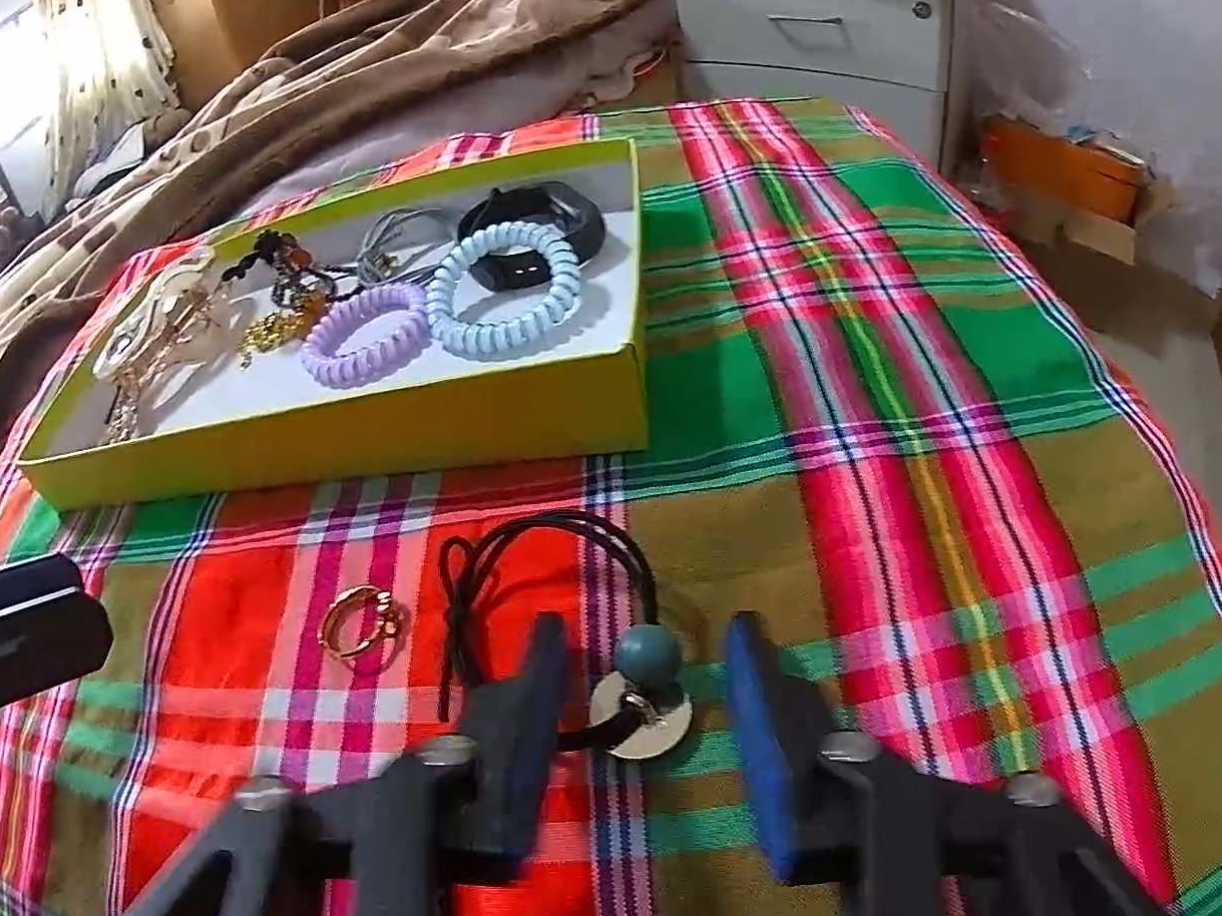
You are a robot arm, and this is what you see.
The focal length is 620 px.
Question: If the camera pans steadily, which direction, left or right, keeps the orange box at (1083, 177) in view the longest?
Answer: right

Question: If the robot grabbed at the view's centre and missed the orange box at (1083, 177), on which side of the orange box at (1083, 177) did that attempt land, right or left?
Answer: left

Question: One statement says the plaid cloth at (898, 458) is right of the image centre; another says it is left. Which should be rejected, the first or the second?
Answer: the second

